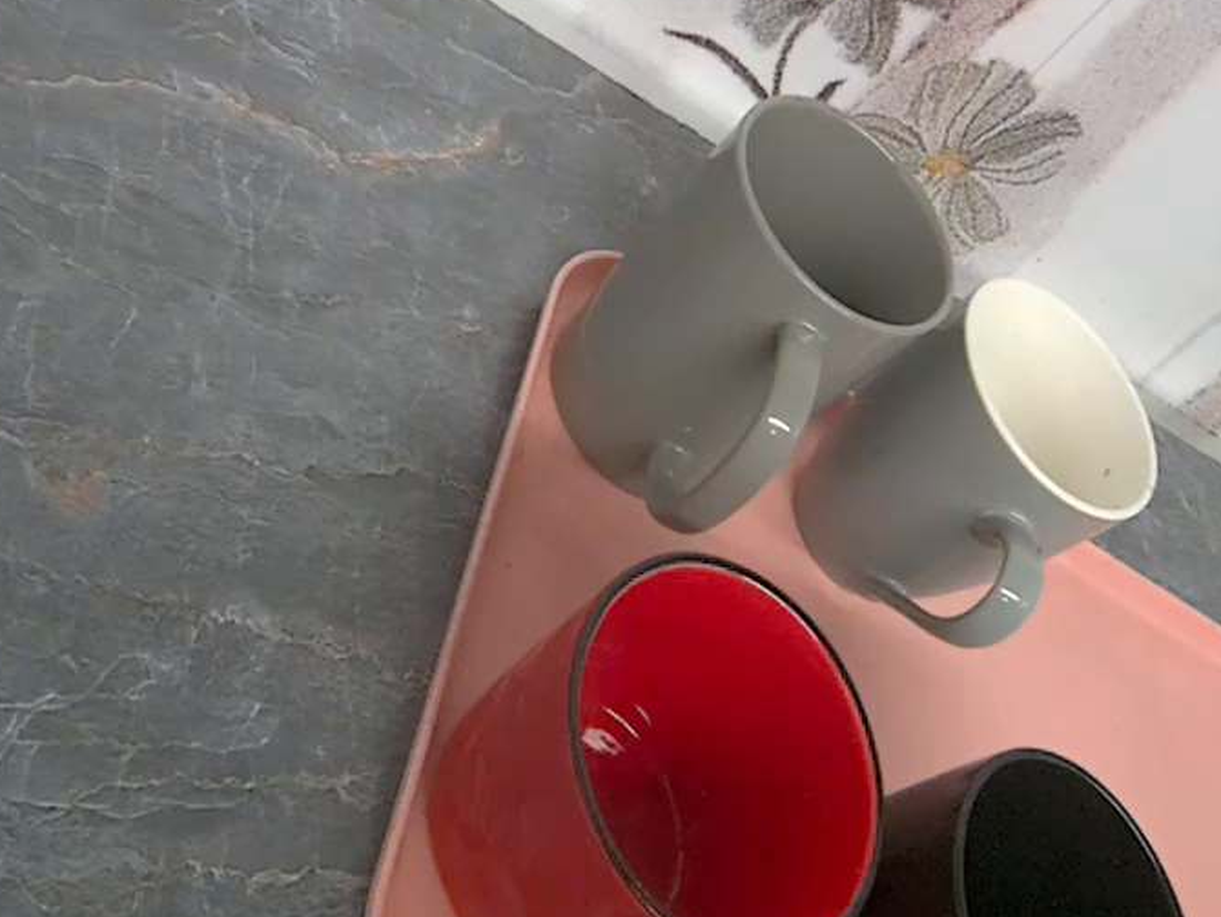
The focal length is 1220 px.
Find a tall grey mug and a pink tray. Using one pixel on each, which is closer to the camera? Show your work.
Tall grey mug: pixel (826, 210), depth ~ 39.4 cm
Pink tray: pixel (1118, 680), depth ~ 49.3 cm
Depths: 39.4 < 49.3
Answer: tall grey mug
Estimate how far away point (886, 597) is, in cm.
41.6
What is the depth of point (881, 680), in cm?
43.2
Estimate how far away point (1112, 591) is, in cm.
51.6
